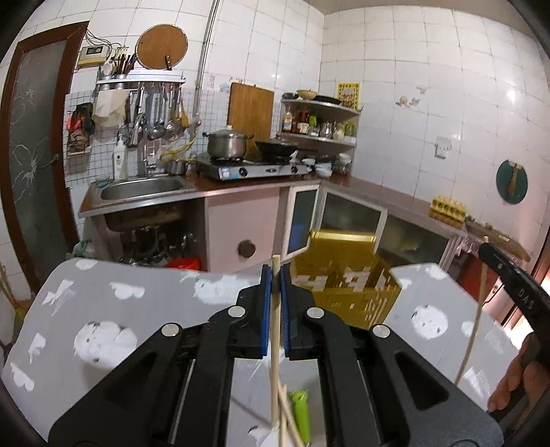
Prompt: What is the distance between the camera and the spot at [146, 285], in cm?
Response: 34.8 centimetres.

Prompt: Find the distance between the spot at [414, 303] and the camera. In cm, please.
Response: 37.7 centimetres.

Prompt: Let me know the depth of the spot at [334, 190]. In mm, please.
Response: 1499 millimetres.

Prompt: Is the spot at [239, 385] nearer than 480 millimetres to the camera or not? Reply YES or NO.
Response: YES.

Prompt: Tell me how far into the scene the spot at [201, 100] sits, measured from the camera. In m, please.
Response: 1.286 metres.

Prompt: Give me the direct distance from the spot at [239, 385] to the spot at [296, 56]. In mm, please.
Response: 2339 millimetres.

